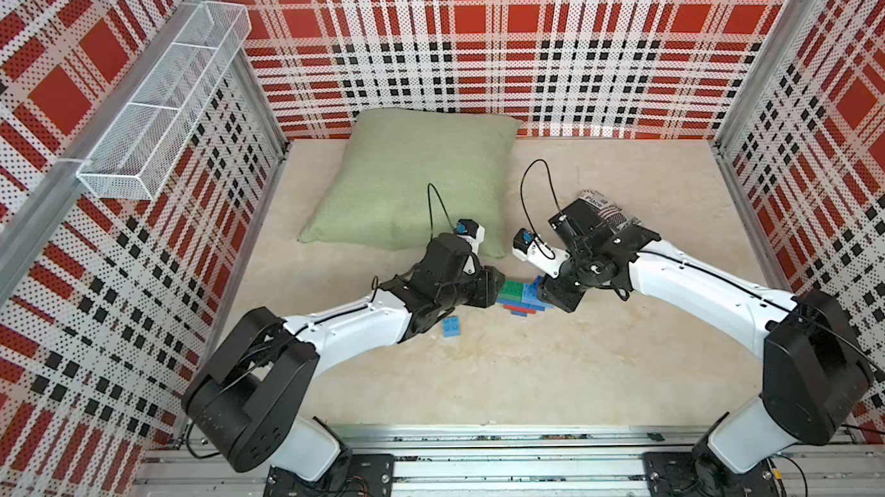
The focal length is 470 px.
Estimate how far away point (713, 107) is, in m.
1.202
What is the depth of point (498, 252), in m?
0.921
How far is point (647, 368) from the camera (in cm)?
87.0
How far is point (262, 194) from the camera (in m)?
1.195
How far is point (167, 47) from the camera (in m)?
0.795
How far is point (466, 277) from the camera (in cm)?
78.7
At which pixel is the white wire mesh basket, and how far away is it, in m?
(135, 160), 0.696 m
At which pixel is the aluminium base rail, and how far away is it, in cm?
(387, 489), 73.6 cm
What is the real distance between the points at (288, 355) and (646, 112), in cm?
105.6
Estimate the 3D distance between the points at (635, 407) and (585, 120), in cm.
72.0
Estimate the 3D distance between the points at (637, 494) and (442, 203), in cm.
55.7
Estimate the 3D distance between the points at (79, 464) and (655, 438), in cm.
87.7
